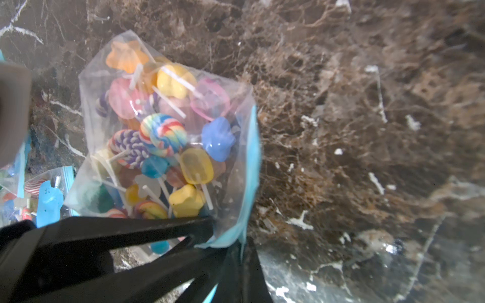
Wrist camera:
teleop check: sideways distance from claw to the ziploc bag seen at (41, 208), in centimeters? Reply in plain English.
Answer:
Taken left-right from the claw, the ziploc bag seen at (41, 208) is located 24.8 centimeters left.
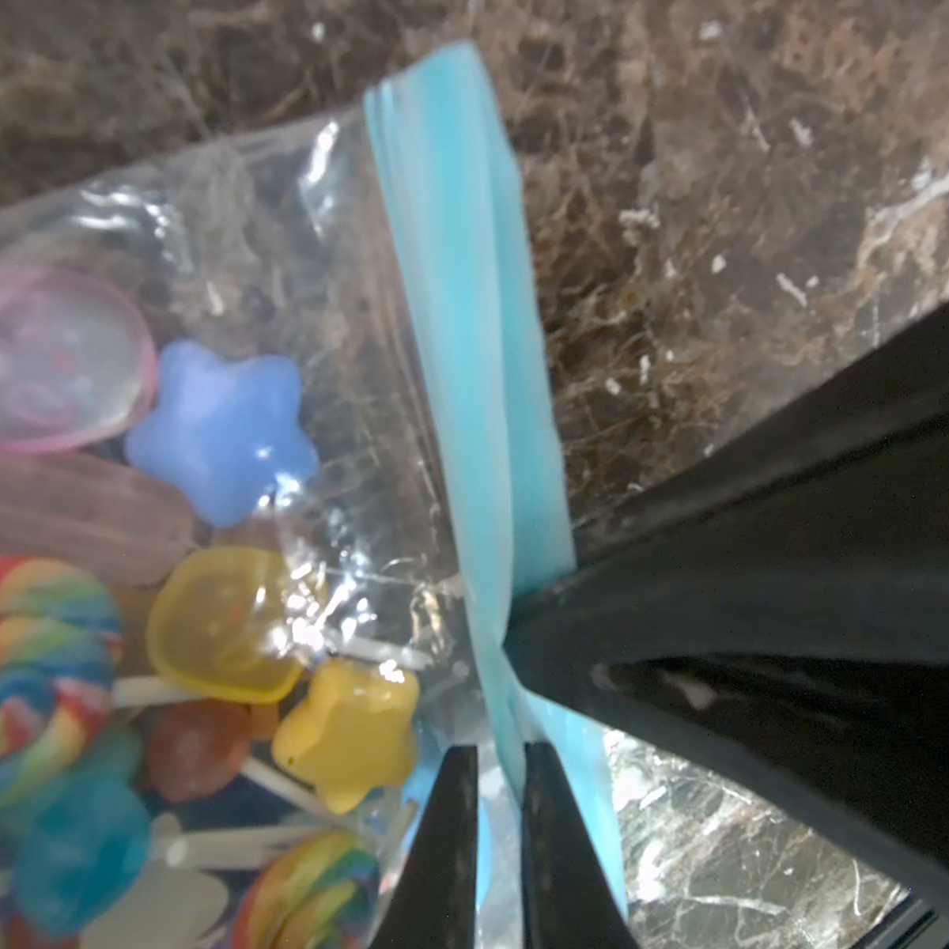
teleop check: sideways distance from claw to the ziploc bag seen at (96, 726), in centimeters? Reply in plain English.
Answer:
Taken left-right from the claw, the ziploc bag seen at (96, 726) is located 5.1 centimeters left.
